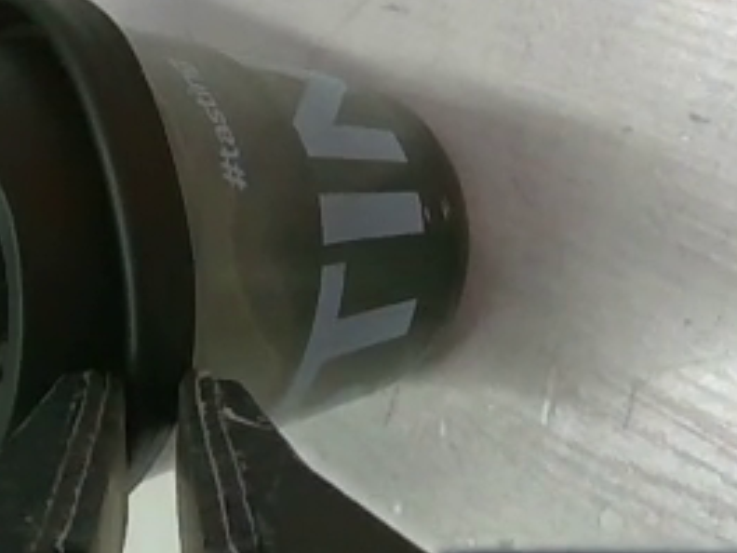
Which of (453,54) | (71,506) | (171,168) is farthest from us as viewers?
(453,54)

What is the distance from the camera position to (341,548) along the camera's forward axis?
0.286ft

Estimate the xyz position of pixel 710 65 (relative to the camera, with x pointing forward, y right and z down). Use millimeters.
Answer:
(190, 55, -35)

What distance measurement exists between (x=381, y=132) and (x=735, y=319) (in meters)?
0.068

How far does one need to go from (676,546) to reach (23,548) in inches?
5.62

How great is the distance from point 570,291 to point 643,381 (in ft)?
0.066

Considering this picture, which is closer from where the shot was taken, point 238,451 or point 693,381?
point 238,451

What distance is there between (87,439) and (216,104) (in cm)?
7.1

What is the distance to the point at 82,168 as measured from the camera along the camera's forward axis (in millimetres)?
141

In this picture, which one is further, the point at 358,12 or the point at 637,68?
the point at 358,12

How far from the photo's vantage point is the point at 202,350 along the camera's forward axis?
15.5 cm

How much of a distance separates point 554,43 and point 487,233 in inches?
1.49

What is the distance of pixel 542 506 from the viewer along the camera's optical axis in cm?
21.6

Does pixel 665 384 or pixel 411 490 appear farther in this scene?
pixel 411 490

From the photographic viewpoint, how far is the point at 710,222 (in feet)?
0.631

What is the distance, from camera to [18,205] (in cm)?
13.4

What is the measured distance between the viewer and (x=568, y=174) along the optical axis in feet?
0.682

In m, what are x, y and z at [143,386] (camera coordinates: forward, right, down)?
(0.145, -0.030, 0.015)

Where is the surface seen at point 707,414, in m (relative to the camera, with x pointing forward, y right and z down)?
(0.195, 0.054, 0.022)

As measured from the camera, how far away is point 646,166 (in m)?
0.199

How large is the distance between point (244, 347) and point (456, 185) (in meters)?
0.073

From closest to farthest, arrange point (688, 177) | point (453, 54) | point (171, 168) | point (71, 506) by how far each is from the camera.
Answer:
point (71, 506), point (171, 168), point (688, 177), point (453, 54)

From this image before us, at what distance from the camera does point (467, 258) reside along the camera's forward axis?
22.3 centimetres
